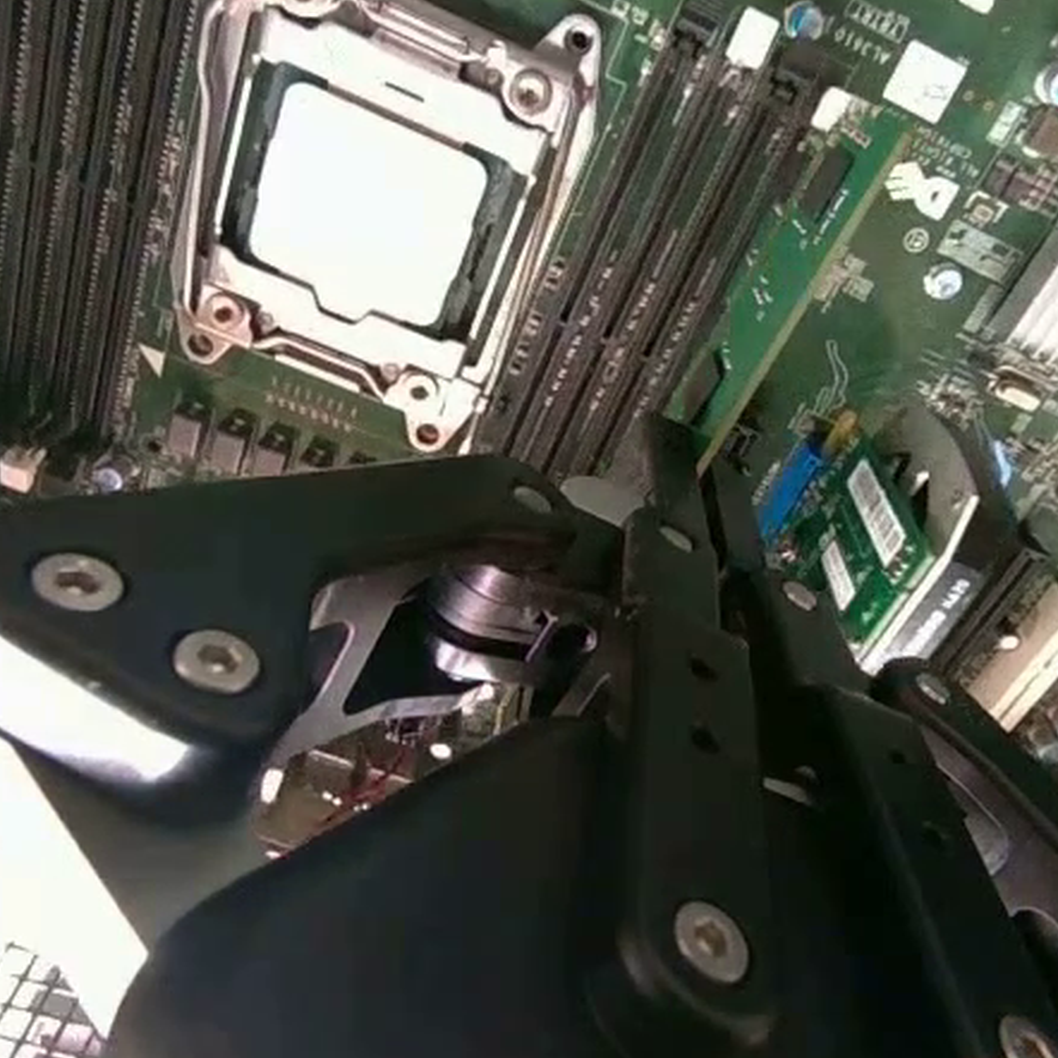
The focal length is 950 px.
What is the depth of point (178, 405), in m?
0.22
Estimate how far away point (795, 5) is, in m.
0.18
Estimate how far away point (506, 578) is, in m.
0.11
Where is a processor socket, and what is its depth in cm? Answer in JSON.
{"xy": [365, 199], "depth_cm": 19.6}
